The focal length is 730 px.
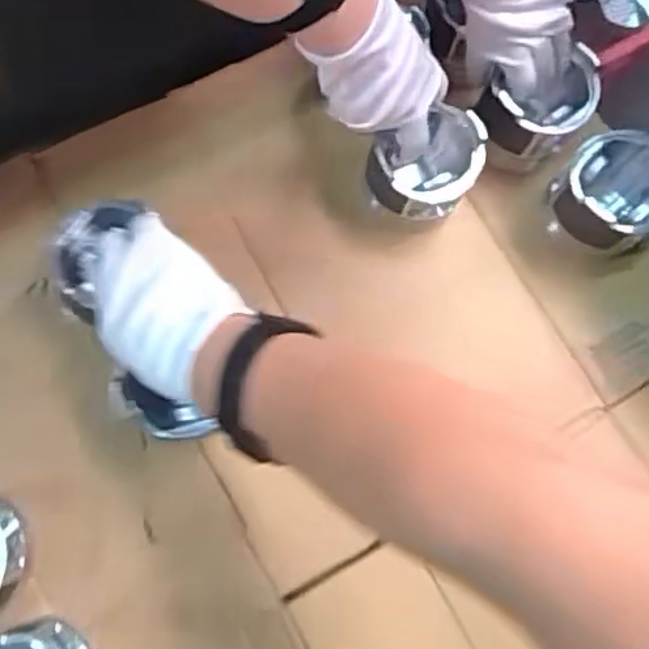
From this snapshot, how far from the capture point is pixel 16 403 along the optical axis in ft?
1.805

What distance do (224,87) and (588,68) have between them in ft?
0.995

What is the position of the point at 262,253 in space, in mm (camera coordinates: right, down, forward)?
(-52, -60, 597)

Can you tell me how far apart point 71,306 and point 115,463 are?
12.4cm

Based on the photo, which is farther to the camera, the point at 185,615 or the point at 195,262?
the point at 185,615

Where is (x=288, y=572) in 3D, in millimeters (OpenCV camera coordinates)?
(-29, 181, 562)

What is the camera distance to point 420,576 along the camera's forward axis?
56.2 centimetres

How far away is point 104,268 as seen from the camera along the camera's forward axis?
442mm

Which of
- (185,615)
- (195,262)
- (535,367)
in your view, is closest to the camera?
(195,262)

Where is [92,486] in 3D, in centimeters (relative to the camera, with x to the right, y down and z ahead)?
(-17.4, 11.9, 54.4)

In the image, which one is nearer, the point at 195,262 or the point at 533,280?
the point at 195,262

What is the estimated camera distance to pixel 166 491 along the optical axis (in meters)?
0.565

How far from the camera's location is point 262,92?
63.5 centimetres

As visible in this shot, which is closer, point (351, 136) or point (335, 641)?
point (335, 641)

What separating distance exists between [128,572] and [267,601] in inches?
4.08

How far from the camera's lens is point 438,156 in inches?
23.86

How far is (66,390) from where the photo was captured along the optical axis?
0.557 metres

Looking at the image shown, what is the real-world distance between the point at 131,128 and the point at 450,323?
0.318 m

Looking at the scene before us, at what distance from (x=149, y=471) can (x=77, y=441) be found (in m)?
0.059

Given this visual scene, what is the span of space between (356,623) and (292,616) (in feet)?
0.152

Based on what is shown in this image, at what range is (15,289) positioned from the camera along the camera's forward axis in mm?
577

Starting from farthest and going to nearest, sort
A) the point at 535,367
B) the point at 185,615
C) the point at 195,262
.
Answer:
the point at 535,367 → the point at 185,615 → the point at 195,262

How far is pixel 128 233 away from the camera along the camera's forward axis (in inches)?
17.54
